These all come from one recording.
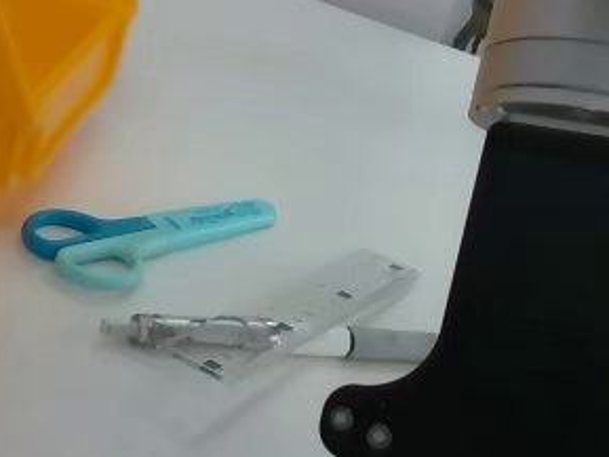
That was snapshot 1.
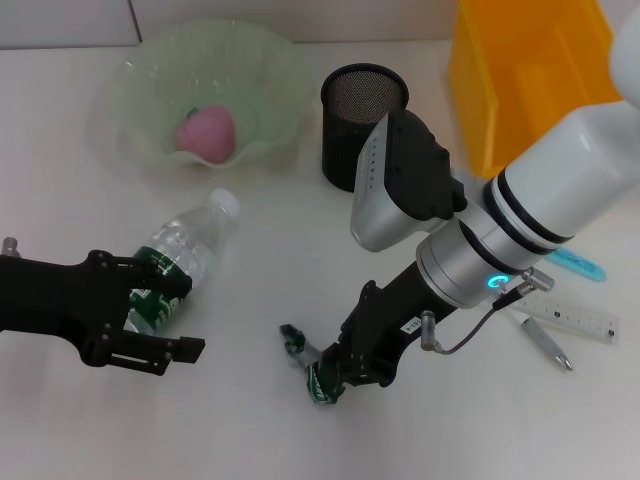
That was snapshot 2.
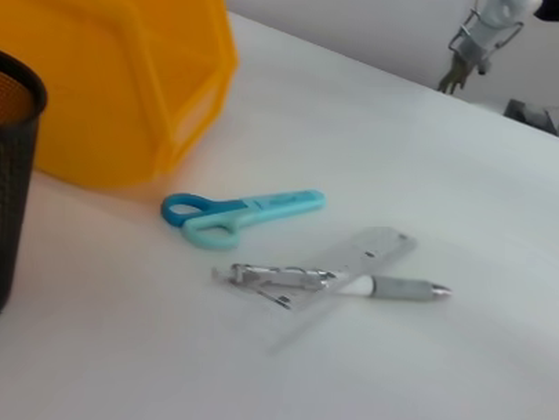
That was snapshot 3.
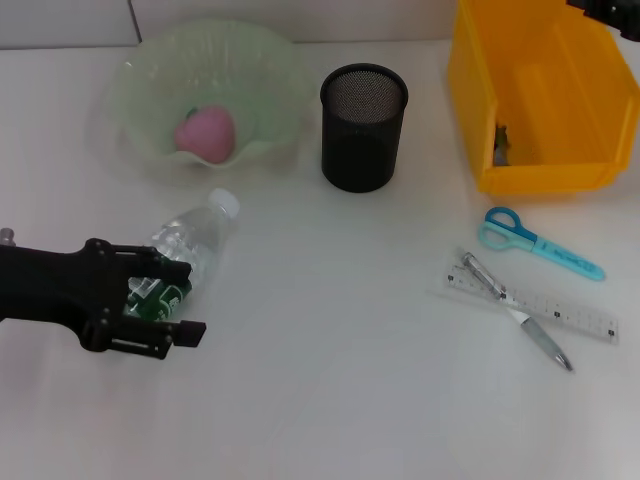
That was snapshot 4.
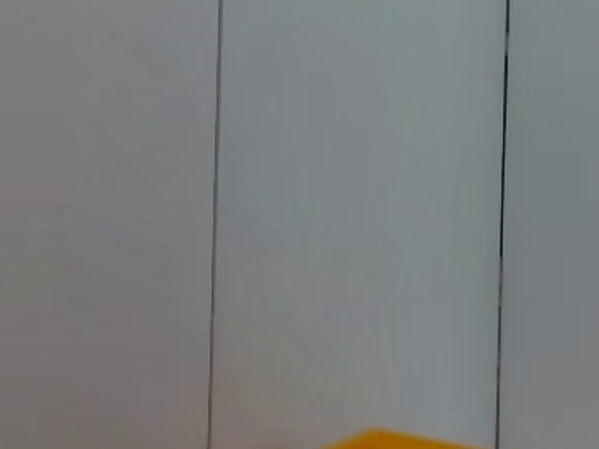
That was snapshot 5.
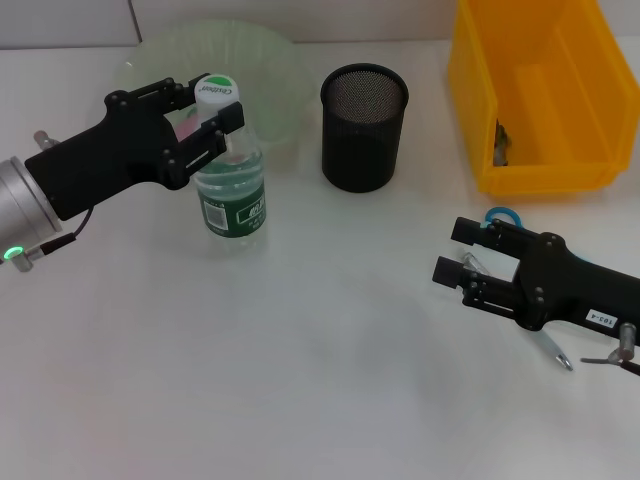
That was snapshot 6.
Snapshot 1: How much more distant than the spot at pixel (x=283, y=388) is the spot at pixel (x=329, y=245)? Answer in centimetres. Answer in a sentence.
The spot at pixel (x=329, y=245) sits deeper in the scene than the spot at pixel (x=283, y=388), by 9.9 cm.

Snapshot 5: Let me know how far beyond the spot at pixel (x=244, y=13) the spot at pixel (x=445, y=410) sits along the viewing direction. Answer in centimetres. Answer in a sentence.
The extra depth of the spot at pixel (x=445, y=410) over the spot at pixel (x=244, y=13) is 24.4 cm.

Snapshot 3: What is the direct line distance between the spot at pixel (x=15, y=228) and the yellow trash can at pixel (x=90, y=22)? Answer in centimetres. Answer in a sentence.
From the spot at pixel (x=15, y=228) to the yellow trash can at pixel (x=90, y=22) it is 11.8 cm.

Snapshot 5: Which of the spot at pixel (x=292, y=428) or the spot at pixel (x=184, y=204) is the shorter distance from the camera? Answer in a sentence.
Between the spot at pixel (x=292, y=428) and the spot at pixel (x=184, y=204), the one more in the foreground is the spot at pixel (x=184, y=204).

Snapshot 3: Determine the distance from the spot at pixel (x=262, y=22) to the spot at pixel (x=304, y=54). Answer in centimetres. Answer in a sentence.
From the spot at pixel (x=262, y=22) to the spot at pixel (x=304, y=54) it is 9.9 cm.

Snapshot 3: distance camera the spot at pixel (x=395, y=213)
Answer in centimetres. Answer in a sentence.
The depth of the spot at pixel (x=395, y=213) is 57.7 cm.

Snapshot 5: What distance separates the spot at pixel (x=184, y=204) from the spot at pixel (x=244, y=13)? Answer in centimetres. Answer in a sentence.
The distance separating the spot at pixel (x=184, y=204) and the spot at pixel (x=244, y=13) is roughly 12.1 cm.

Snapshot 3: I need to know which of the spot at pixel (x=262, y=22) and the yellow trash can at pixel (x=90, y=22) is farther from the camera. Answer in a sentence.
Of the pair the spot at pixel (x=262, y=22) and the yellow trash can at pixel (x=90, y=22), the one farther out is the spot at pixel (x=262, y=22).

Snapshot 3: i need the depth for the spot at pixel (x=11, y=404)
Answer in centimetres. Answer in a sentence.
The distance between the lens and the spot at pixel (x=11, y=404) is 34.0 cm.

